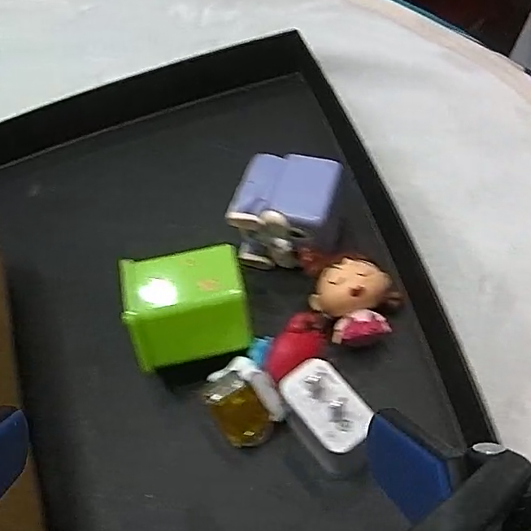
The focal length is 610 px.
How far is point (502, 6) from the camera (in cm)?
66.8
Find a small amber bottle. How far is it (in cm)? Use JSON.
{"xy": [240, 404], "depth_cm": 24.0}
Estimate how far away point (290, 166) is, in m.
0.275
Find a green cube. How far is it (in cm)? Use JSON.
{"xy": [187, 306], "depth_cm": 24.2}
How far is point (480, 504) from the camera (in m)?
0.072
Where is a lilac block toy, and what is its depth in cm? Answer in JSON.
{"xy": [289, 205], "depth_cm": 26.4}
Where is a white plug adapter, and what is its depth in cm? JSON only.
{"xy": [329, 408], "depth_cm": 20.9}
